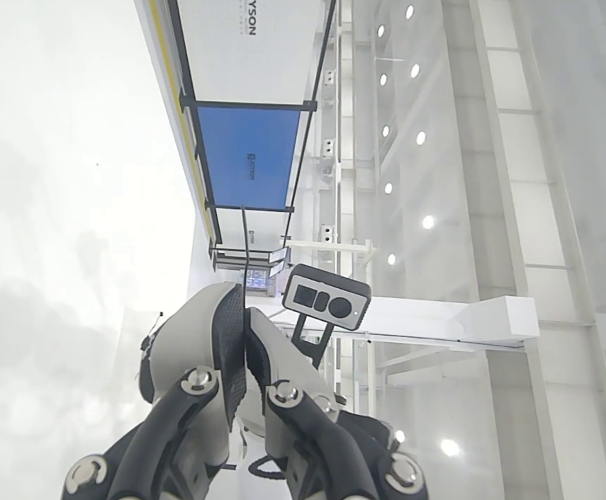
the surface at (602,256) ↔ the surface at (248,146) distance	2.73 metres
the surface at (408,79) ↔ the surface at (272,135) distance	2.95 metres
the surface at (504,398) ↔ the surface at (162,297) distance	3.23 metres
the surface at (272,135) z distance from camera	2.74 metres
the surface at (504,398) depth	2.91 metres
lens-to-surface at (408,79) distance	4.90 metres
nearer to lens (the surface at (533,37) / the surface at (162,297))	the surface at (162,297)
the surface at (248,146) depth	2.81 metres
